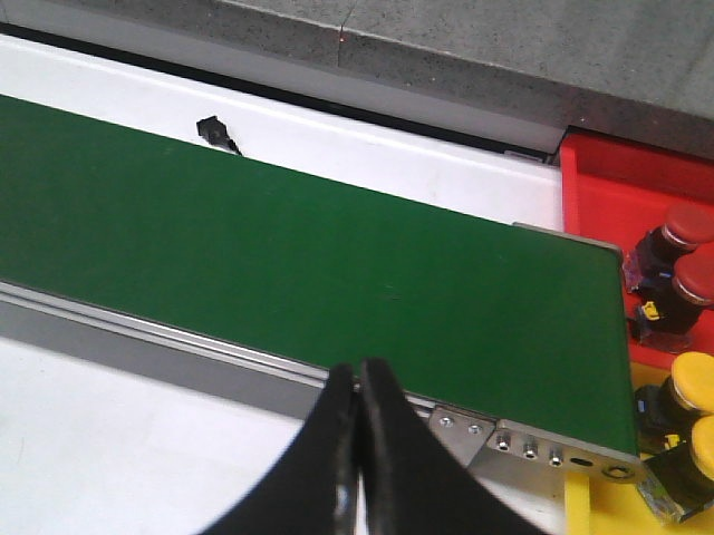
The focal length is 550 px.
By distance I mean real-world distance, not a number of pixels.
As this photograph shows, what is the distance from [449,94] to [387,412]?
45.8 centimetres

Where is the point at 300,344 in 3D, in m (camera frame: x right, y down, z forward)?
(-0.029, 0.050, 0.304)

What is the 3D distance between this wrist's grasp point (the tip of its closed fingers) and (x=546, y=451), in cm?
21.1

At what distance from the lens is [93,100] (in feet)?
1.74

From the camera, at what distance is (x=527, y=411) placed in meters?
0.29

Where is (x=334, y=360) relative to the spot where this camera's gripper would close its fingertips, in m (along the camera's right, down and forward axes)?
(-0.014, 0.026, 0.184)

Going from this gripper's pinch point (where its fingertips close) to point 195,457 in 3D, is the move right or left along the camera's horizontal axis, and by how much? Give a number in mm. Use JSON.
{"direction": "left", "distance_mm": 96}

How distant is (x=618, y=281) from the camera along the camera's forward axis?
0.36 metres

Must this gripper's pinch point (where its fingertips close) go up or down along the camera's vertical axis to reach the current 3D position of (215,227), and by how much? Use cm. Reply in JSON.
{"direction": "up", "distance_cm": 4.9}

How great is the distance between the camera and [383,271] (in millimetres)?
345

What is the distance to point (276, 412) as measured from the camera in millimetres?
349

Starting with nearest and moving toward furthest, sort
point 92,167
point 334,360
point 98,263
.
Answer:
1. point 334,360
2. point 98,263
3. point 92,167

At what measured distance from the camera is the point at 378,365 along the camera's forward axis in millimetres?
108

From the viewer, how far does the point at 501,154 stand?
55.0 cm

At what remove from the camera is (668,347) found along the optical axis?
40.0 centimetres

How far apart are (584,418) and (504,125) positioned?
0.32 meters

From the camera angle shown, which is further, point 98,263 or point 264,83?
point 264,83

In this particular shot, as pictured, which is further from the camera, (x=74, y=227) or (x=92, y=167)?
(x=92, y=167)

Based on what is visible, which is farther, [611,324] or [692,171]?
[692,171]

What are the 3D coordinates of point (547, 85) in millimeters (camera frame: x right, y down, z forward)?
(166, -145, 475)

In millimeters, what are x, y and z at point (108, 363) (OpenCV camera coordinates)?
(-156, 70, 352)

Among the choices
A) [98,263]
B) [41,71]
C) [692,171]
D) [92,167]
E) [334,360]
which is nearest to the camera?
[334,360]

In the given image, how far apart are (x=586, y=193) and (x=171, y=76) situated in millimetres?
428

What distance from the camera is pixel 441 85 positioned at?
19.67 inches

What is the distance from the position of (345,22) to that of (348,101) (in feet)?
0.27

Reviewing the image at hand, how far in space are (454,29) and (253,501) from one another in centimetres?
50.9

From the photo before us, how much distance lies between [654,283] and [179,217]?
355 mm
